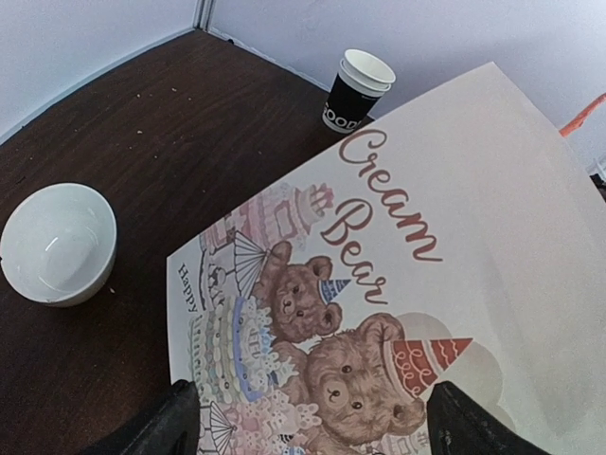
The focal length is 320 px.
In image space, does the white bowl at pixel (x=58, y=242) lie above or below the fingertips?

Above.

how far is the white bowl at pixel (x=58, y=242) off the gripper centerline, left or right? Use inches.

9.9 in left.

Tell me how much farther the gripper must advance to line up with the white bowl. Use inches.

6.2 in.

